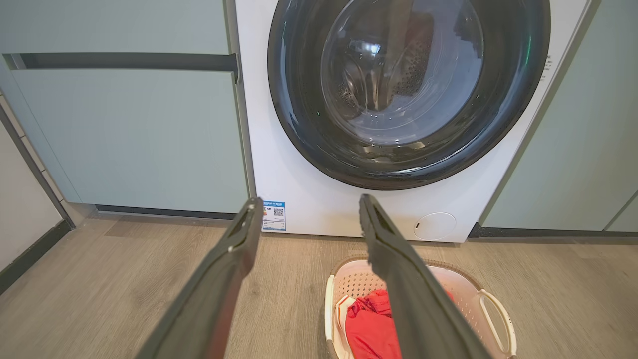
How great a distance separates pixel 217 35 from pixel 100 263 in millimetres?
683

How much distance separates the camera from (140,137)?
566 millimetres

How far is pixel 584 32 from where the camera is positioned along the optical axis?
1.366 feet

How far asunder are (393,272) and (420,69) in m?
0.492

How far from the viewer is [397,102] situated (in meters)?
0.511

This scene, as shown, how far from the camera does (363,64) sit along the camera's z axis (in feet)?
1.556

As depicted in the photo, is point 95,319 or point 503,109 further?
point 95,319

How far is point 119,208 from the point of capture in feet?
2.447

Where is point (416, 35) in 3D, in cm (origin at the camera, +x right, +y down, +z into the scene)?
(18.0, -24.9, 43.8)

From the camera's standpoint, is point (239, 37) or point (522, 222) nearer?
point (239, 37)

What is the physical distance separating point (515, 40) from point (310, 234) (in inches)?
24.78

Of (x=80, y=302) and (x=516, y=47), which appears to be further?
(x=80, y=302)

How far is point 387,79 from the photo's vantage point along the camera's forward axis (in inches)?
19.20

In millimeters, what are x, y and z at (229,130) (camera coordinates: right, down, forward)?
(-198, -94, 547)

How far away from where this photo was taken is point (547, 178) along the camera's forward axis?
0.599 metres

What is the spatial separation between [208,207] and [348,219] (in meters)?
0.397

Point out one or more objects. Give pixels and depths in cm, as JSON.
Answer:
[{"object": "basket", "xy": [468, 294], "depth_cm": 47.2}]

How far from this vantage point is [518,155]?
22.07 inches
